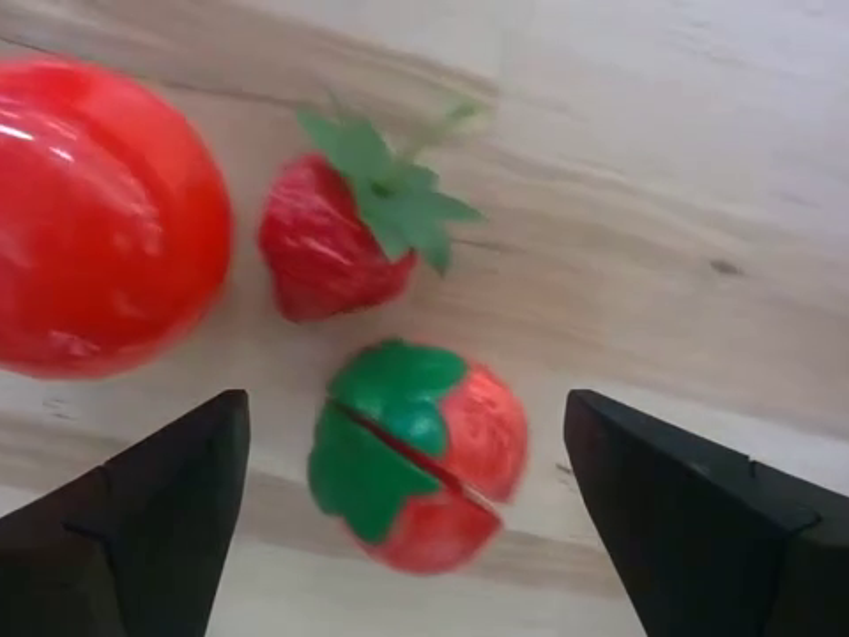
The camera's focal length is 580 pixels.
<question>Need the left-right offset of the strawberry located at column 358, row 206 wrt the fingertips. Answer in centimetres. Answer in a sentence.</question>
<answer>To line the gripper up with the strawberry located at column 358, row 206, it needs to move 1.2cm left.</answer>
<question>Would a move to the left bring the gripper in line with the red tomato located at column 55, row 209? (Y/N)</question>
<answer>Y.</answer>
